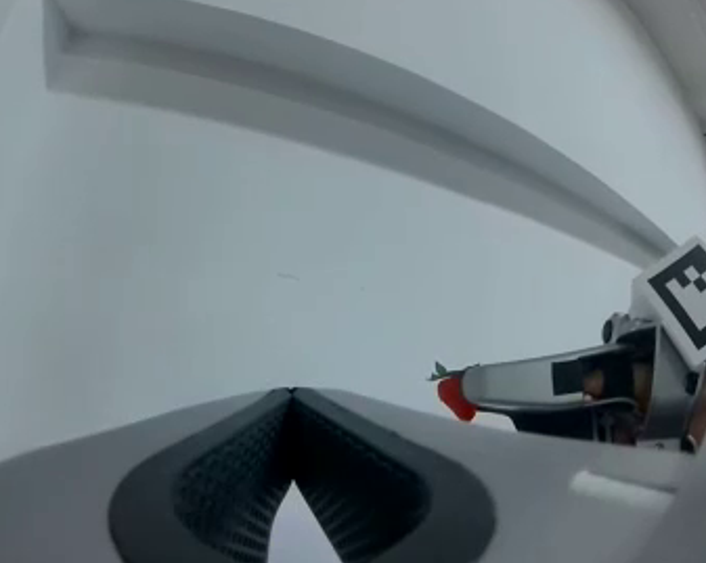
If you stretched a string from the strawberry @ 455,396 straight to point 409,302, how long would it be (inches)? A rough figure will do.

21 inches.

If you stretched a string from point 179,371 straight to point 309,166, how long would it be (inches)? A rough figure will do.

19 inches.

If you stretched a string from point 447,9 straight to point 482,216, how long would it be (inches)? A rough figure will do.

21 inches.

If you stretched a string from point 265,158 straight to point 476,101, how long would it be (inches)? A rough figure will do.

19 inches.

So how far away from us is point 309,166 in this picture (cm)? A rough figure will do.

62 centimetres.

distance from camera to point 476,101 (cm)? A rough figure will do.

62 centimetres.

